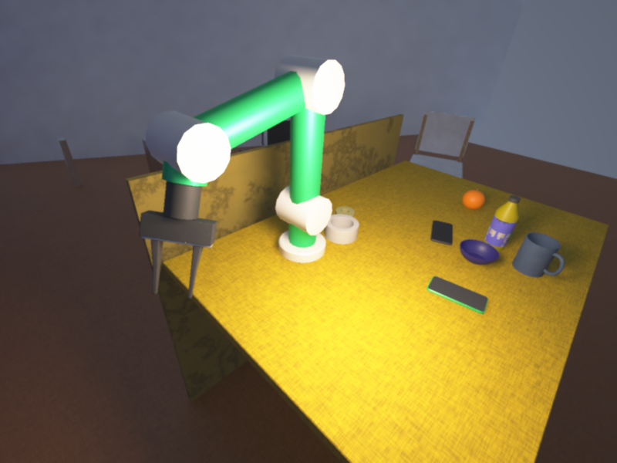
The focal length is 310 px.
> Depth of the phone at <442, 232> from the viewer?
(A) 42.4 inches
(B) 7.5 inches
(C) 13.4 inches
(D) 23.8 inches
A
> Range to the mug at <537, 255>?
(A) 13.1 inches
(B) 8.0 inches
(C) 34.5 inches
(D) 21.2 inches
C
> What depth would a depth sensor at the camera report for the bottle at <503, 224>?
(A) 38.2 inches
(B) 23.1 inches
A
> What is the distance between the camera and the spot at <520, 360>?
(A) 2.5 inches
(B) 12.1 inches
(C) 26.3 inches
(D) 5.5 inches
C
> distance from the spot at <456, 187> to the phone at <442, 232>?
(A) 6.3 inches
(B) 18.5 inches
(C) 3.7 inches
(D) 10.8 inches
B
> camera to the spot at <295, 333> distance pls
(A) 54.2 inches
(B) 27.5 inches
B
